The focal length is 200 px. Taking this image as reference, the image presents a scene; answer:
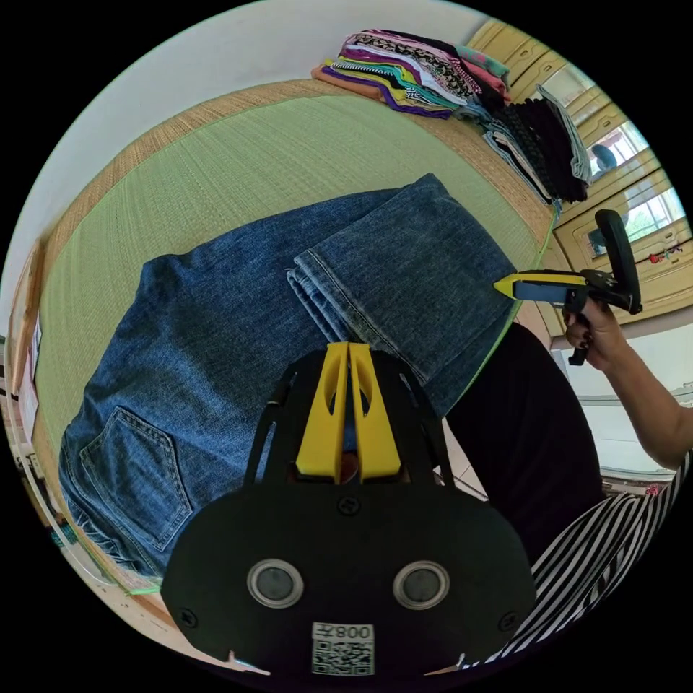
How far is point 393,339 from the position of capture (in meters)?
0.286

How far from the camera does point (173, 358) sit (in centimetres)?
22.3

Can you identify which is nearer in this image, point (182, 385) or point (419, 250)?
point (182, 385)

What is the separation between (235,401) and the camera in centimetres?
23.1

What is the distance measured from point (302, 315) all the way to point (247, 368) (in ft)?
0.345

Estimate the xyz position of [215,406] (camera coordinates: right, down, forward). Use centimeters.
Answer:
(-17.0, 6.8, 22.2)

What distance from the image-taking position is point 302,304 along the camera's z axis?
283mm

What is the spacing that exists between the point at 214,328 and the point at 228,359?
0.183 feet

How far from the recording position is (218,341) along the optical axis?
10.05 inches

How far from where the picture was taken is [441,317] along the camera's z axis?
1.006ft

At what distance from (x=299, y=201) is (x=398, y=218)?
18.9 cm

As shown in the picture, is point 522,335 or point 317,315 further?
point 522,335

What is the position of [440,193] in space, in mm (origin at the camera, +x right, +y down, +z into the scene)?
(197, -343, 330)

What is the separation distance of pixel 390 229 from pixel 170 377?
41.9cm

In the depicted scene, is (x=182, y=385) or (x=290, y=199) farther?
(x=290, y=199)

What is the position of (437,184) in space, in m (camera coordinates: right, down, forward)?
(0.194, -0.369, 0.327)

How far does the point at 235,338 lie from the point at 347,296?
0.171 m

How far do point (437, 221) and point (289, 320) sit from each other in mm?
335

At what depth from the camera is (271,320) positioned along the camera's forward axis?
277mm

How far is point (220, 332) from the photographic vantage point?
0.260 meters

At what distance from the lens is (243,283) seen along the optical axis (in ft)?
0.904
